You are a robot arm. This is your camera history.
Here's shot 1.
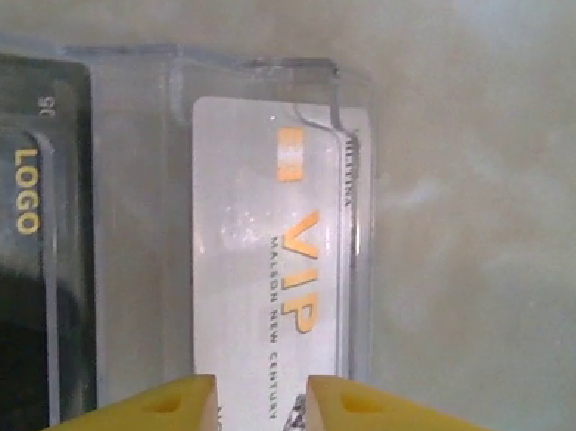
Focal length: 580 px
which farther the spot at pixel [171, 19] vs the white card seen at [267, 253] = the spot at pixel [171, 19]
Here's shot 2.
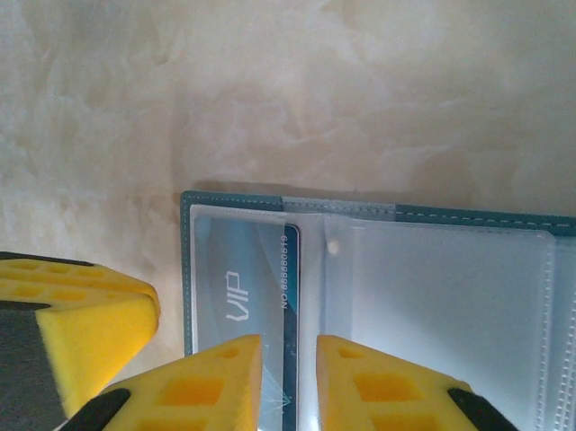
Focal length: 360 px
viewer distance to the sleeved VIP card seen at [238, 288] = 0.145 m
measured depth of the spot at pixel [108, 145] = 0.211 m
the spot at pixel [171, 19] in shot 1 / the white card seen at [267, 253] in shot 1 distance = 0.075 m
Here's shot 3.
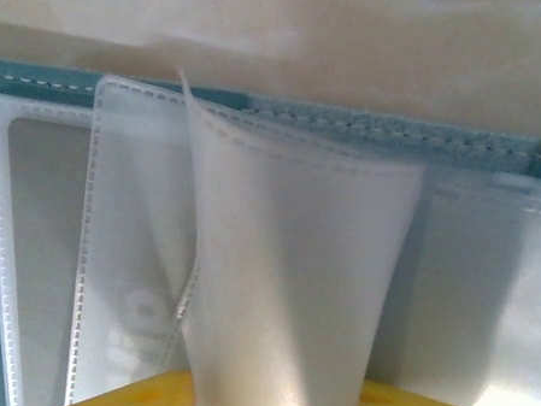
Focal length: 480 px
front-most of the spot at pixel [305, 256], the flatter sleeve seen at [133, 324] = the spot at pixel [305, 256]
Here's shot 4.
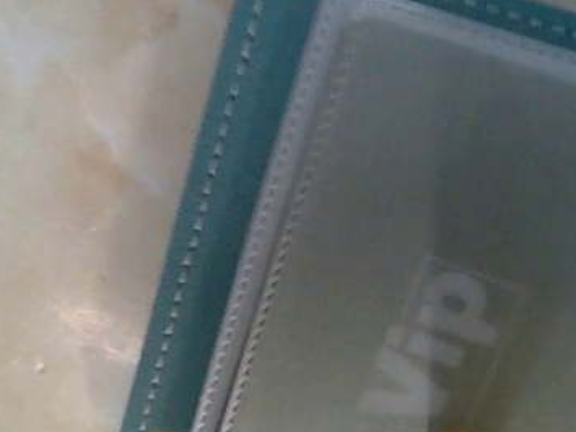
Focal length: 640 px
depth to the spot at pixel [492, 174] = 0.085 m
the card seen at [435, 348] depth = 0.090 m
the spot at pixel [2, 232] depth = 0.109 m
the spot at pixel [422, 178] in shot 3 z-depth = 0.076 m
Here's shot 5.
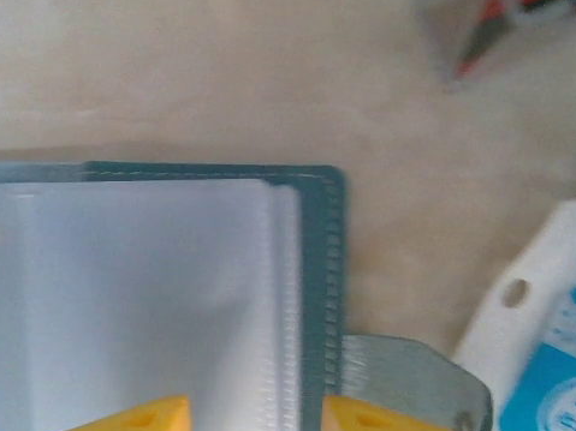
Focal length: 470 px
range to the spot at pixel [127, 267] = 0.108 m
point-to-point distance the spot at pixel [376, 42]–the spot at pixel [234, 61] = 0.034 m
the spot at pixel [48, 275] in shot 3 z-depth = 0.095 m
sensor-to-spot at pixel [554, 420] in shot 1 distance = 0.144 m
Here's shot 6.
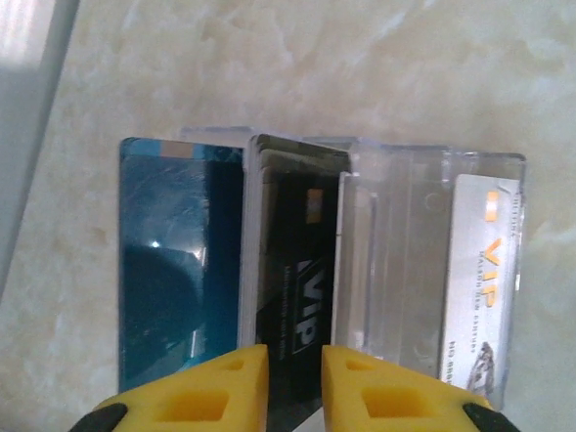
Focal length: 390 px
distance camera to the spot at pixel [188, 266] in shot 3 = 0.087 m
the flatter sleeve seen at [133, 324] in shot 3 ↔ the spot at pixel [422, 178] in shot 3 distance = 0.061 m
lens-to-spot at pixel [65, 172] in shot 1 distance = 0.102 m
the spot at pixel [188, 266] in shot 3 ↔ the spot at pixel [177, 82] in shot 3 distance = 0.033 m
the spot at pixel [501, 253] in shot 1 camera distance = 0.142 m
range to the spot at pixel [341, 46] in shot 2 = 0.119 m
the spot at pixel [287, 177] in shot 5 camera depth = 0.113 m
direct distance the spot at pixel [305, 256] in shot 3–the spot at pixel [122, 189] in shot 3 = 0.036 m
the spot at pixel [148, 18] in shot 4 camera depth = 0.098 m
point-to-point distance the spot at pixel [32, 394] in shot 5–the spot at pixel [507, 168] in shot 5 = 0.127 m
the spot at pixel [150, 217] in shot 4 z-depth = 0.104 m
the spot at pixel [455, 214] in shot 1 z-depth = 0.143 m
